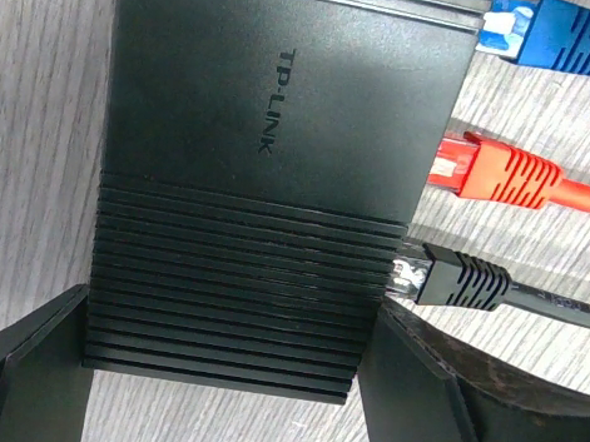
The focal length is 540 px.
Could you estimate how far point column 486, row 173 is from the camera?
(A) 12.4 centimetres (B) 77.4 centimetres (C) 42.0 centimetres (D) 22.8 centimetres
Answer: A
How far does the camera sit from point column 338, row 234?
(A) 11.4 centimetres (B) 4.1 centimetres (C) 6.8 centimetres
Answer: A
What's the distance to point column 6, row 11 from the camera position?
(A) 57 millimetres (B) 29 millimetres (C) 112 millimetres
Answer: C
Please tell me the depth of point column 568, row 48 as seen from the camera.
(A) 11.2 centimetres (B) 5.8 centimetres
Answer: A
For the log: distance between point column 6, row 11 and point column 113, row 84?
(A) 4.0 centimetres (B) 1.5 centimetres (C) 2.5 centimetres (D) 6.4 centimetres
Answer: A
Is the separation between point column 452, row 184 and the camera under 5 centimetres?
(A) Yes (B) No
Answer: B
